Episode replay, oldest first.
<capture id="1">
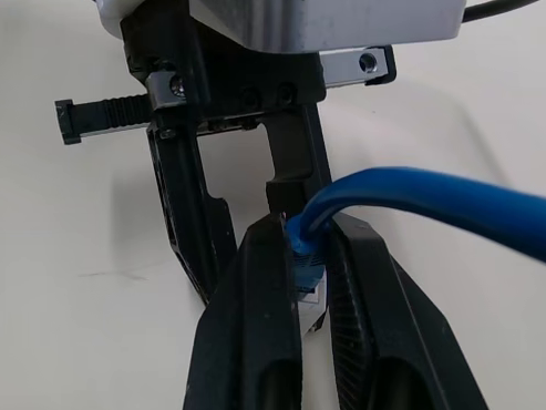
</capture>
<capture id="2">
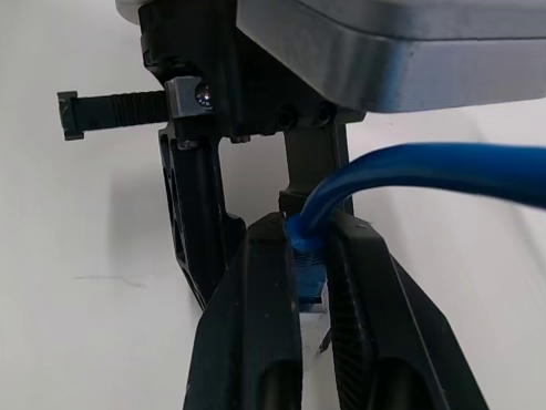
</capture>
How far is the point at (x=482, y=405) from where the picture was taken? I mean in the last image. 5.8 cm
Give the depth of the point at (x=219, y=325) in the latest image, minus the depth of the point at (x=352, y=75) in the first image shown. -6.8 cm
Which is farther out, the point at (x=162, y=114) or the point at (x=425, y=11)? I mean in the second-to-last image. the point at (x=162, y=114)
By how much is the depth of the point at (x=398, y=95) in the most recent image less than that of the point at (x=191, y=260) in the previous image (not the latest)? 7.1 cm
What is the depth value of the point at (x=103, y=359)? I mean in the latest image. 13.5 cm
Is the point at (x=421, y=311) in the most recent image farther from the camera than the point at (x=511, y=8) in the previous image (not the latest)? nope
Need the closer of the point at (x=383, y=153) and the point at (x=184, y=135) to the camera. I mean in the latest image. the point at (x=383, y=153)
